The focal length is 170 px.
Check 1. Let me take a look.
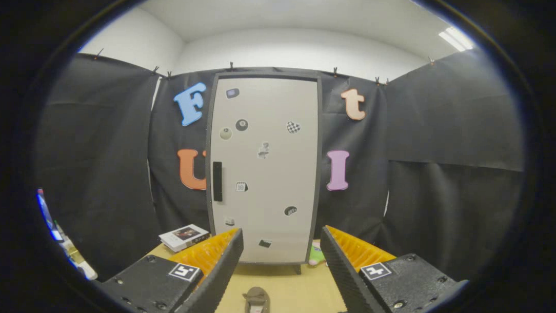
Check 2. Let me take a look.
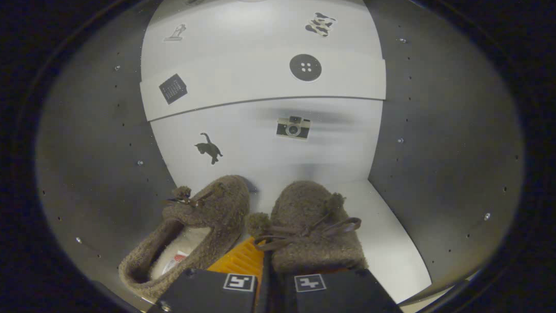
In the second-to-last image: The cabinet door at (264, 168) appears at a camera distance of 0.539 metres.
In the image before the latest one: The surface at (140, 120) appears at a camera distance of 0.998 metres.
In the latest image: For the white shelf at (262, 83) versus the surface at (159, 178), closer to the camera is the white shelf at (262, 83).
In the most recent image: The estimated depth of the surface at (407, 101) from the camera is 0.149 metres.
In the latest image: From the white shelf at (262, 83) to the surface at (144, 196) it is 0.231 metres.
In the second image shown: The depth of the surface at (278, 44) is 0.159 metres.
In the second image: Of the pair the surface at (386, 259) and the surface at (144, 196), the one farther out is the surface at (144, 196).
